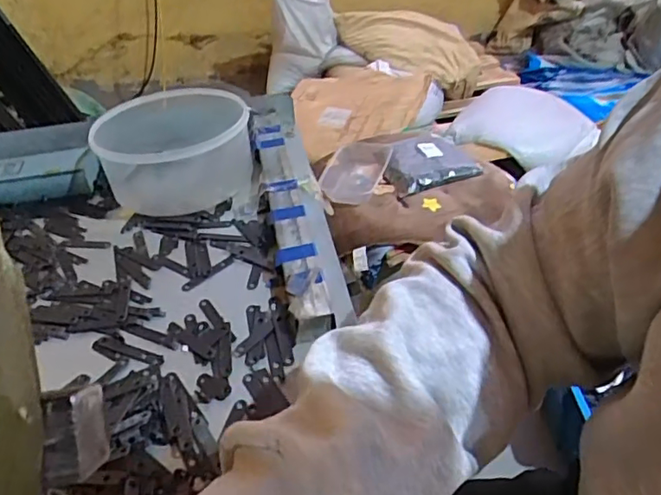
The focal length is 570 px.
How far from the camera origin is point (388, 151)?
1.103 metres

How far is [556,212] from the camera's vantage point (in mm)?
303

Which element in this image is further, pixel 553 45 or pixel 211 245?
pixel 553 45

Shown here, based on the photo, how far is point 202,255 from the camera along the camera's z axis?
494 millimetres

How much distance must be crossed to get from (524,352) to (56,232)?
1.428 ft

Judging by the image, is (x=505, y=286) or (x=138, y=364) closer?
(x=505, y=286)

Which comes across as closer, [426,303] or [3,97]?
[426,303]

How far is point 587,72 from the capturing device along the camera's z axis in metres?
2.395

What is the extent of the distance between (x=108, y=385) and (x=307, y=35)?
2382mm

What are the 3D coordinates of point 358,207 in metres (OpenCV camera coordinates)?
(0.050, -0.072, 1.028)

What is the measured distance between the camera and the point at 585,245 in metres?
0.284

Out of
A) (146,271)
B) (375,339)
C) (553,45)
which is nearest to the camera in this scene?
(375,339)

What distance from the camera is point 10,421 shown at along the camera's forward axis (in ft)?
0.402

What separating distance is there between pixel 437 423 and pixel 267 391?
13.9cm

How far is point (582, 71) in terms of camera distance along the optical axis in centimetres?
240.1

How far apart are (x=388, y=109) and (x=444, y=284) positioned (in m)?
1.766

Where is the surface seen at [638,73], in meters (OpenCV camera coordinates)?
(1.265, -0.717, 2.359)

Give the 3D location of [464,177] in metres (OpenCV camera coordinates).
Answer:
(0.248, -0.129, 1.066)

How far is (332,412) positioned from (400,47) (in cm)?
212.4

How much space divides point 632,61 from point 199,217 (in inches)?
97.30

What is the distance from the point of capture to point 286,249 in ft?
1.508

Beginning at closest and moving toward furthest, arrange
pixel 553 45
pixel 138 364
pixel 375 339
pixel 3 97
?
pixel 375 339, pixel 138 364, pixel 3 97, pixel 553 45

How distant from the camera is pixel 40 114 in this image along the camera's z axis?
1739mm
